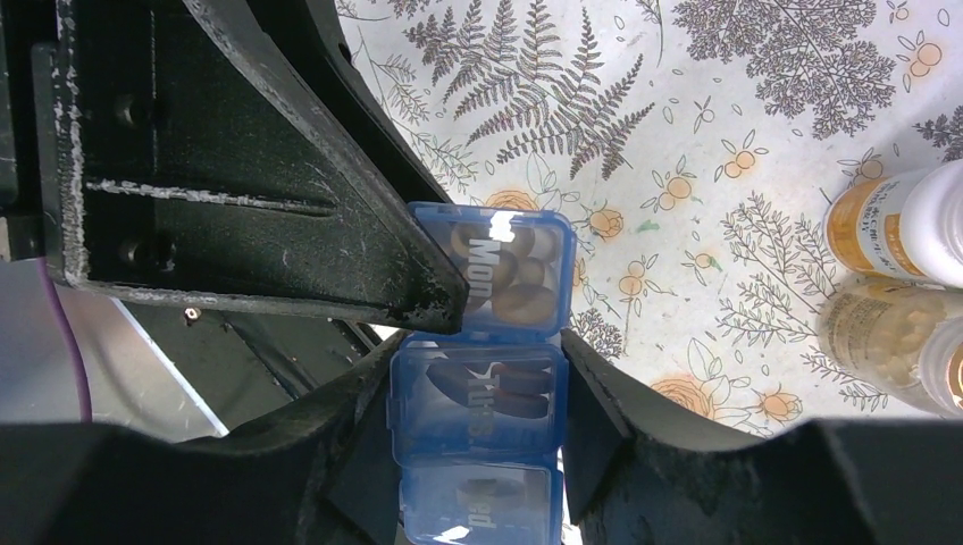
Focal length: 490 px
The left/right gap between the gripper fingers and the orange label at (890, 226) measures 6.4 inches right.
The gripper's remaining advance to be level with the orange label at (890, 226) is 2.3 inches.
The gap between the jaw tips and the pill box at (510, 246) is about 1.7 inches.
